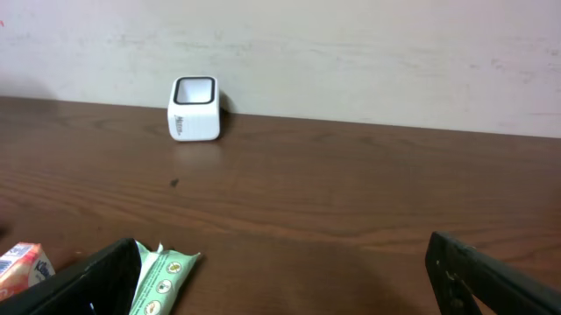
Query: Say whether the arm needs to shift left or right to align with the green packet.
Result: Left
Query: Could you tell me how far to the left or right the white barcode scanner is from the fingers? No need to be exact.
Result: Left 146 mm
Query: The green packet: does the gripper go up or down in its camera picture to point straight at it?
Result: Down
